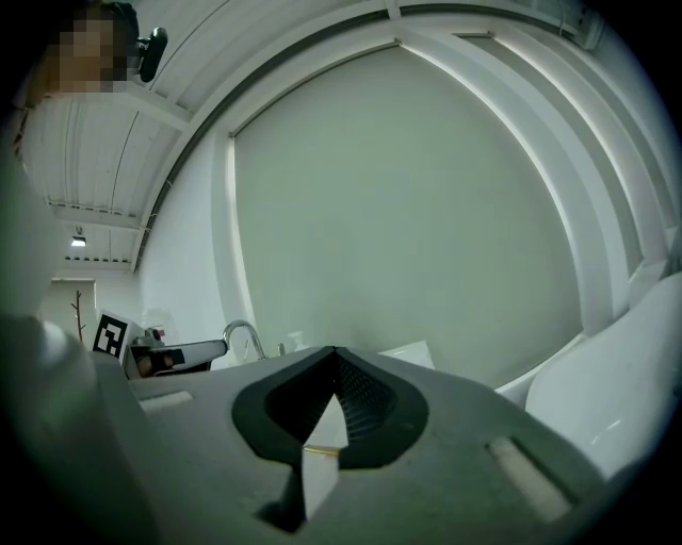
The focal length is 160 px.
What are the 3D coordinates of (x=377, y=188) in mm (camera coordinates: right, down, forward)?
(143, -326, 584)

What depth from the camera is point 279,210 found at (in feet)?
2.464

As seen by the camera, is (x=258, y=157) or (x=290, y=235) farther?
(x=258, y=157)

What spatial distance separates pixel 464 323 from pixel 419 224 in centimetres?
38.8

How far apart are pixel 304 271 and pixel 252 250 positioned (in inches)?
14.56

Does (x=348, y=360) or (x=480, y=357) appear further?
(x=480, y=357)

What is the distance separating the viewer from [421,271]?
528 millimetres

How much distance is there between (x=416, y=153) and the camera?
0.529m

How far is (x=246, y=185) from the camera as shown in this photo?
0.858 metres

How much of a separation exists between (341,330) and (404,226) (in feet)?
1.538

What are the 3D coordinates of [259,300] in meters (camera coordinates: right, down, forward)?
(-0.431, 0.153, 0.786)

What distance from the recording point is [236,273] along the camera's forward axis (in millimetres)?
808

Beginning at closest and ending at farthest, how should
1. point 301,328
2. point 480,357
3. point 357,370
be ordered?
point 357,370 < point 480,357 < point 301,328

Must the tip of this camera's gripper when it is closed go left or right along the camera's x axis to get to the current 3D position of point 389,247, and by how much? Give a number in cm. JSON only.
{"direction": "right", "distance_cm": 18.2}

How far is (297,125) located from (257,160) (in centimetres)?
33.4

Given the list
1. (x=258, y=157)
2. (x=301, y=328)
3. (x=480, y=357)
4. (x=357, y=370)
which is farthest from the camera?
(x=258, y=157)

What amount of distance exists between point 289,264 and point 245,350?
0.464 m

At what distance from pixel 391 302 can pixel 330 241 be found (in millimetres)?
339

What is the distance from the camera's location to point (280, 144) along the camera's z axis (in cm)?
77.3

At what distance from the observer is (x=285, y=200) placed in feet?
2.429

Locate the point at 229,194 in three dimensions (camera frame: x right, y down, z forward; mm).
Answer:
(-752, -522, 894)

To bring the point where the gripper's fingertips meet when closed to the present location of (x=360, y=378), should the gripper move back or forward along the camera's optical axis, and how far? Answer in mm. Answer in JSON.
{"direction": "back", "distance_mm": 30}

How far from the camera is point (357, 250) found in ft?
2.002

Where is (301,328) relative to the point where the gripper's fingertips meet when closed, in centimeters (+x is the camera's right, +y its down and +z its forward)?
(-17.6, 20.4, 58.7)

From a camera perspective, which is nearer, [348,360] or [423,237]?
[348,360]

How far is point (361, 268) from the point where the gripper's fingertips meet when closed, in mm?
508

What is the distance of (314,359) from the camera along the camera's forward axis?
9.1 centimetres
